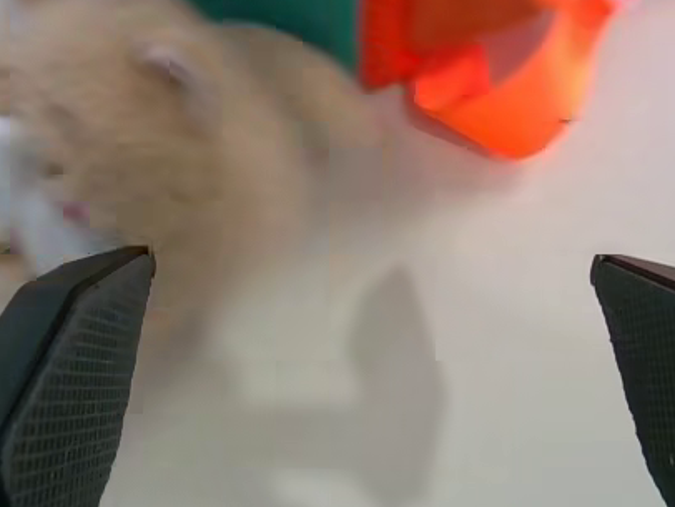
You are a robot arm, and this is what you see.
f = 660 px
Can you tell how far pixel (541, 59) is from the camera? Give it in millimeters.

155 millimeters

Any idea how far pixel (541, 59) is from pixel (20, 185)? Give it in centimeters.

11.8 centimeters

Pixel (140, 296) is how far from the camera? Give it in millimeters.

99 millimeters

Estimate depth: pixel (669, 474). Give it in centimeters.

8.4 centimeters

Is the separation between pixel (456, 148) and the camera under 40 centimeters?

Yes

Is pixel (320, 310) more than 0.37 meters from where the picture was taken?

No

